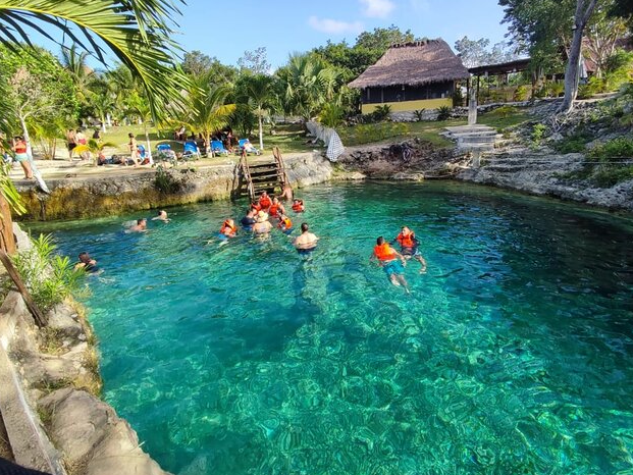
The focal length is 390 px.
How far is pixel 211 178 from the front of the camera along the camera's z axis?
18766mm

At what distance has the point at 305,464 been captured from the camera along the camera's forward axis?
459 cm

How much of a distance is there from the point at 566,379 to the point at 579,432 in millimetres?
1033

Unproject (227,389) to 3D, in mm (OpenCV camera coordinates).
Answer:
(-1319, 2271, 5885)

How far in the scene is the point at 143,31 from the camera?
329cm

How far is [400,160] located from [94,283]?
59.0 ft

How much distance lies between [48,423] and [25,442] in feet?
2.79

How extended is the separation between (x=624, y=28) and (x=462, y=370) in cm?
3594

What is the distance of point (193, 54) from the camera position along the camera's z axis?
210ft

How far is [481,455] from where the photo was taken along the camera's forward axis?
180 inches

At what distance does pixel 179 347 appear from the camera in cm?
704

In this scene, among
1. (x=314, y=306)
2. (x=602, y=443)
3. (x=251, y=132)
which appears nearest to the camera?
(x=602, y=443)

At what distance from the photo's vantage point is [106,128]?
3667cm

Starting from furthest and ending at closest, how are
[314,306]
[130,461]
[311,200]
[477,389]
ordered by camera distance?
[311,200]
[314,306]
[477,389]
[130,461]

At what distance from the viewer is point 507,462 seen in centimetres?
447

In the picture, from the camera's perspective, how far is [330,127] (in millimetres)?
26995

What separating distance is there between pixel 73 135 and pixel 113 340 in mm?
21331

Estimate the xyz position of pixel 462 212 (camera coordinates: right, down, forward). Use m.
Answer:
(5.49, -0.94, 14.64)

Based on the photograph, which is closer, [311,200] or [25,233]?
[25,233]

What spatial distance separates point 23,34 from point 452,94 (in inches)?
1307

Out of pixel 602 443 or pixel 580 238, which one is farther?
pixel 580 238

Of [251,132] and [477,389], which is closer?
[477,389]

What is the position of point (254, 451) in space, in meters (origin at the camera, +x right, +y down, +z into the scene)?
(-0.76, 2.61, 4.81)
